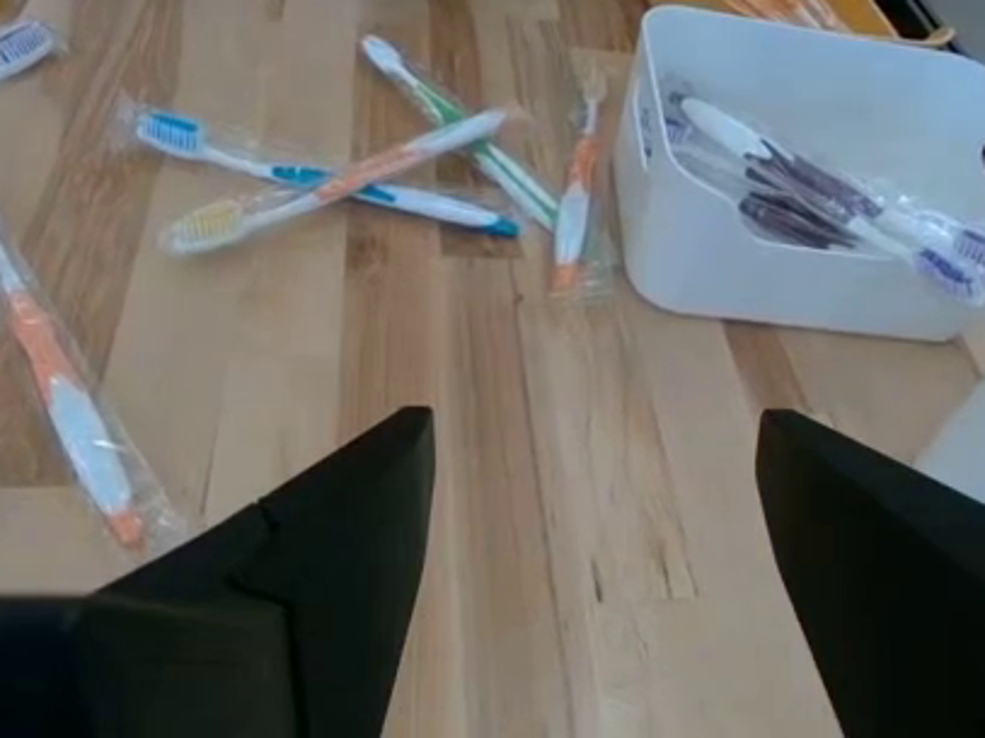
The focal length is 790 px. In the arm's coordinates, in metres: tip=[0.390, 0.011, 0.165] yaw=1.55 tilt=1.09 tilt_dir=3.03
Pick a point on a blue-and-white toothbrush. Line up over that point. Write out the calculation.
Blue-and-white toothbrush: pixel (170, 131)
Where the gripper would land: below the picture
Offset right in the picture ≈ -0.154 m
Offset up in the picture ≈ 0.256 m
Picture right, in the arm's axes = (cos(yaw), sin(yaw)) = (cos(1.55), sin(1.55)) = (0.021, 1.000)
Picture up, in the arm's axes = (-sin(yaw), cos(yaw)) = (-1.000, 0.021)
Move = offset right * picture right + offset up * picture up = -0.154 * (0.021, 1.000) + 0.256 * (-1.000, 0.021) = (-0.259, -0.149) m
Target = tip + move = (0.390, 0.011) + (-0.259, -0.149) = (0.131, -0.138) m
Distance to move = sqrt((-0.259)^2 + (-0.149)^2) = 0.299 m
Lined up before the move (within 0.02 m)? 0.299 >= 0.02, so no
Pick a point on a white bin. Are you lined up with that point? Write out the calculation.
White bin: pixel (891, 107)
Where the gripper would land: below the picture
Offset right in the picture ≈ 0.216 m
Offset up in the picture ≈ 0.306 m
Picture right, in the arm's axes = (cos(yaw), sin(yaw)) = (cos(1.55), sin(1.55)) = (0.021, 1.000)
Picture up, in the arm's axes = (-sin(yaw), cos(yaw)) = (-1.000, 0.021)
Move = offset right * picture right + offset up * picture up = 0.216 * (0.021, 1.000) + 0.306 * (-1.000, 0.021) = (-0.301, 0.222) m
Target = tip + move = (0.390, 0.011) + (-0.301, 0.222) = (0.089, 0.233) m
Distance to move = sqrt((-0.301)^2 + 0.222^2) = 0.374 m
Lined up (within 0.02 m)? 0.374 >= 0.02, so no
